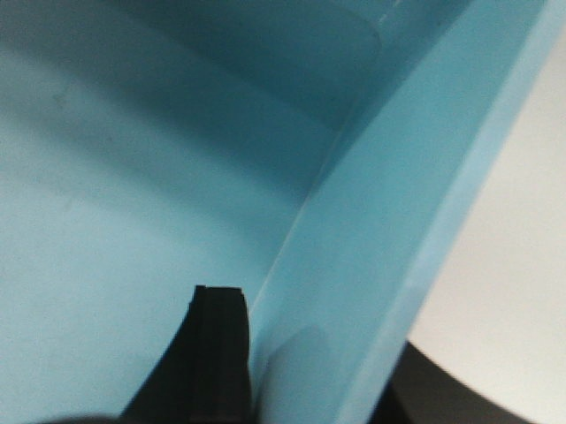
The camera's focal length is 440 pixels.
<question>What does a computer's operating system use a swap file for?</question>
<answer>Extra memory space on disk when RAM runs low</answer>
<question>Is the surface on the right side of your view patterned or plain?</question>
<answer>Plain, with no clear pattern</answer>
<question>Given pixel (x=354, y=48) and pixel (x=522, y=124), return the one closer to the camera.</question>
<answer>Pixel (x=354, y=48)</answer>
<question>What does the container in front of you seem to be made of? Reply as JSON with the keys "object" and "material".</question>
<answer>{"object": "container", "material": "plastic"}</answer>
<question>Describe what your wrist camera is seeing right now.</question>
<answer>I'm looking very closely at a light blue container, with its wall and rim running diagonally across the view. Dark gripper fingers show at the bottom edge, one on each side of the wall. A plain pale surface is visible outside the container on the right, and I can't see any objects inside the part of the container in view.</answer>
